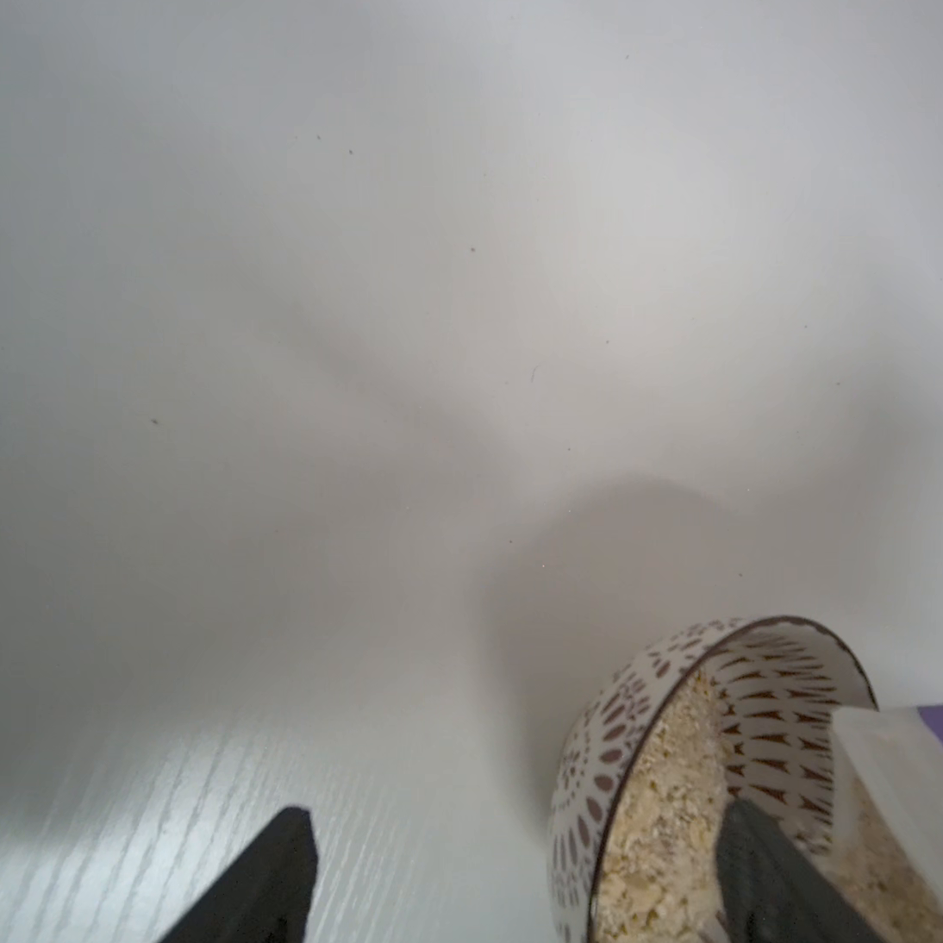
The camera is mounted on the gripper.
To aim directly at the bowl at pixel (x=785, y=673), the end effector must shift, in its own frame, down.
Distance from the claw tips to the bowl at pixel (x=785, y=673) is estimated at 10 cm.
